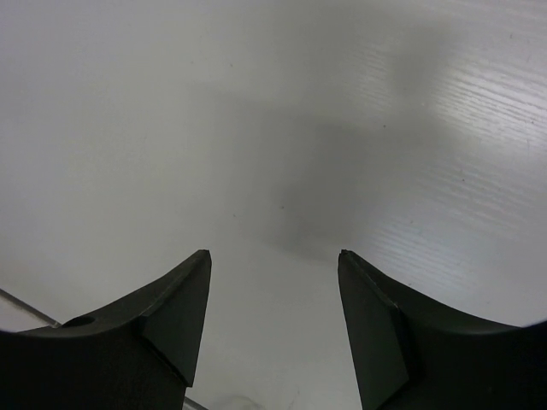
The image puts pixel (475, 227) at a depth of 20.4 cm.
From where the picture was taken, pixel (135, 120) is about 26.5 cm away.
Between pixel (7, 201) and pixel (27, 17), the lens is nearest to pixel (27, 17).
